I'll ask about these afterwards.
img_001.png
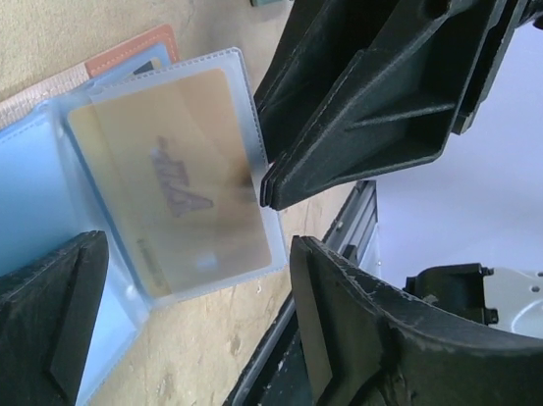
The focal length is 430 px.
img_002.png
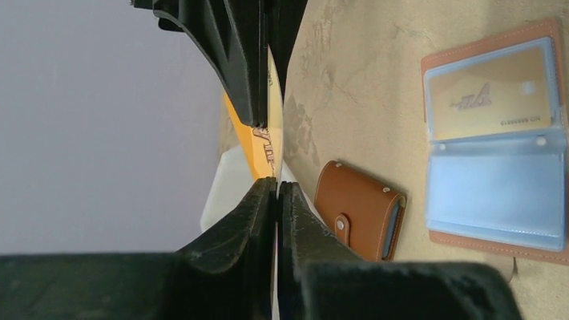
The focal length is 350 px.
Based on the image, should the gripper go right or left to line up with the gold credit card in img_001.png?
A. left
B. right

A

